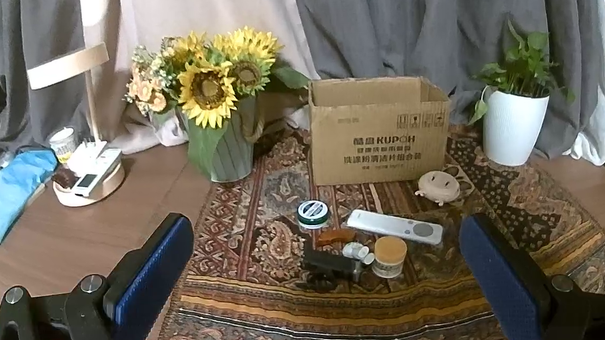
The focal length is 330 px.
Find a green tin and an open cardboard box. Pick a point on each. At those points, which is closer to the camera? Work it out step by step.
Green tin: at (313, 214), depth ≈ 46.3 cm
Open cardboard box: at (379, 141), depth ≈ 51.9 cm
Compare the depths: 46.3 < 51.9
Closer to the camera: green tin
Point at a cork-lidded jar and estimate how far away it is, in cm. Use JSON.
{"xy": [390, 255], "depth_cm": 35.7}
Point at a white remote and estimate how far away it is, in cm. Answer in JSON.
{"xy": [393, 226], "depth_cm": 43.9}
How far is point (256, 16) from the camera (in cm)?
59.9
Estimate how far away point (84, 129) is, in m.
0.64
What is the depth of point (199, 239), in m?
0.43
